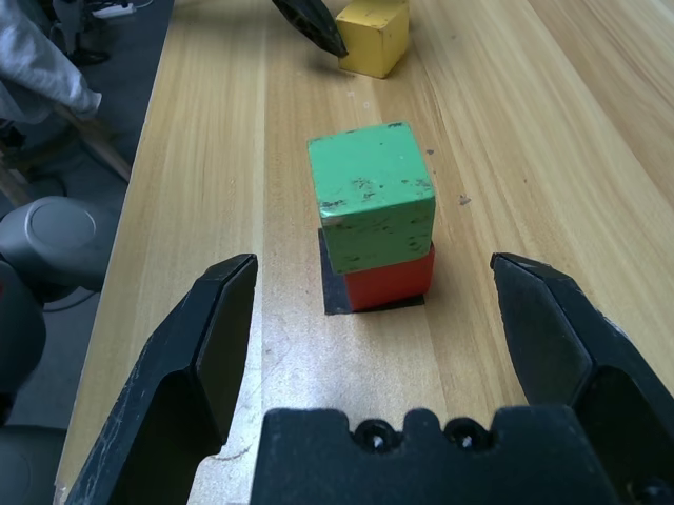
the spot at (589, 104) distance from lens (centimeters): 27.0
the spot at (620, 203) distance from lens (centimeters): 22.3
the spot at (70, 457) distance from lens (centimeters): 18.5
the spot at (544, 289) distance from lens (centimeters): 9.7
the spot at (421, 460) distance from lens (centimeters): 5.6
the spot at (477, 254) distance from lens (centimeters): 21.6
